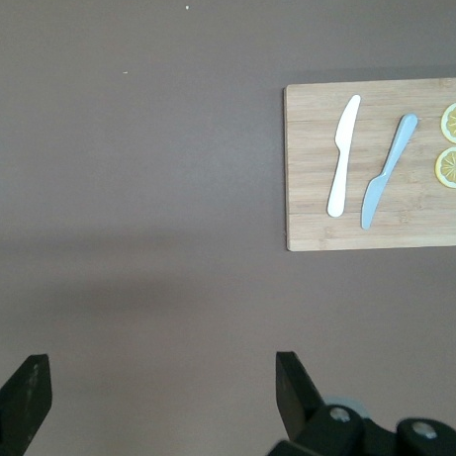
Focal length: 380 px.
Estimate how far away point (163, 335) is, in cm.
58.7
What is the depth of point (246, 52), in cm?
54.6
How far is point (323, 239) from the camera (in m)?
0.56
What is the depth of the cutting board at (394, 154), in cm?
54.5
